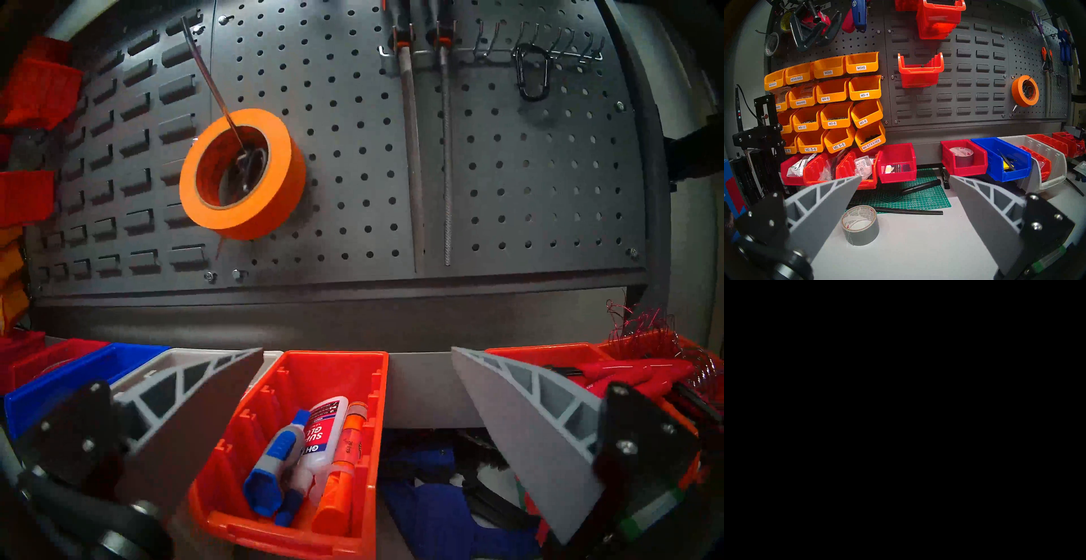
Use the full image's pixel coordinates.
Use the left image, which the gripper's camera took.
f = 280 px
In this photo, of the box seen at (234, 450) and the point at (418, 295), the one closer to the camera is the box seen at (234, 450).
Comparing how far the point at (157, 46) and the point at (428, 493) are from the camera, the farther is the point at (157, 46).
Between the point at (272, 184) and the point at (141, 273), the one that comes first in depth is the point at (272, 184).
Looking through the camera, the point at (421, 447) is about 289 millimeters away.
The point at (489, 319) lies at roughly 328 millimeters from the camera.
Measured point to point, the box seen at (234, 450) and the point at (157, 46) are 465 millimeters apart.
